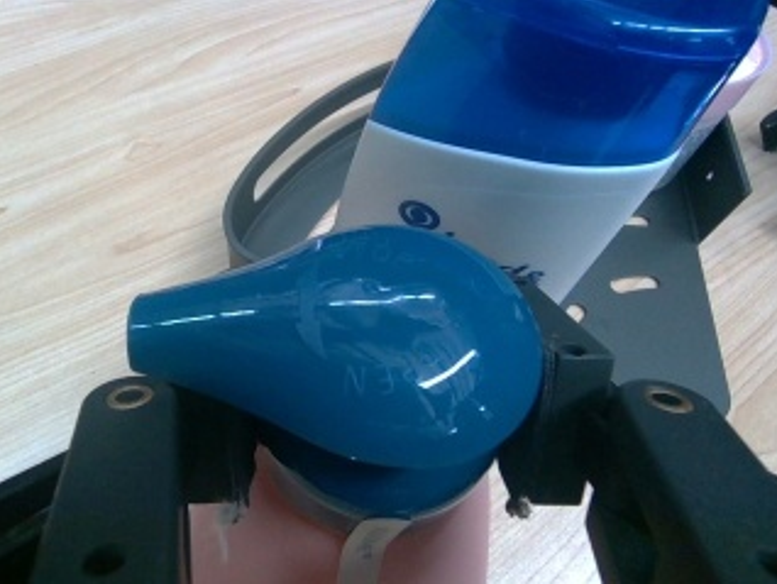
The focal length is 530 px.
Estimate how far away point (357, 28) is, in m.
0.367
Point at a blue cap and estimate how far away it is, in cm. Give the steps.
Position in the image: (548, 79)
Endpoints: (387, 81), (722, 81)
Apparent span = 722 − 387 = 335 px
True span ≈ 5.2 cm
Depth = focal length × true span / apparent span = 530 × 5.2 / 335 = 8.2 cm
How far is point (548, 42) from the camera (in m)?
0.075
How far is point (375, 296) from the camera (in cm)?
7.5
